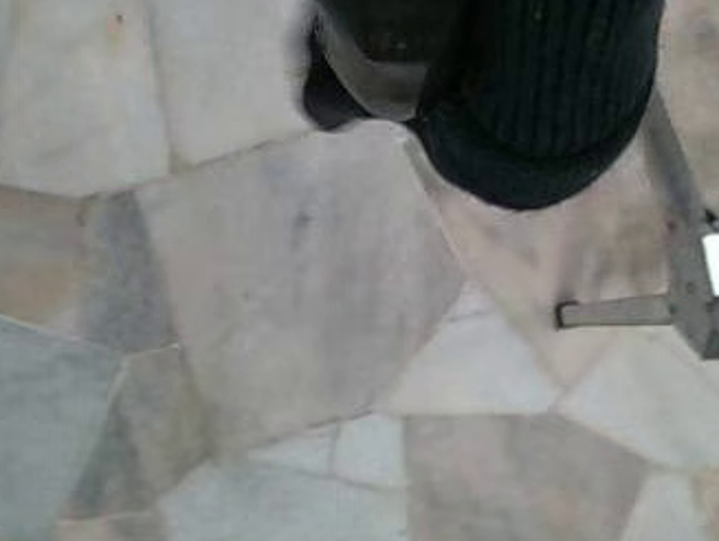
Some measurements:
Between the point at 682,40 and the point at 91,487, the more distant from the lens is the point at 91,487.
The point at 469,275 appears at a camera distance of 84.4 centimeters.
Of the point at 348,363 and the point at 80,89, the one in front from the camera's view is the point at 80,89.
The depth of the point at 447,366 is 89.5 centimeters.
Looking through the camera, the point at 166,205 is about 78.4 centimeters away.
Between the point at 682,40 and the point at 80,89, the distance is 51.2 centimeters.
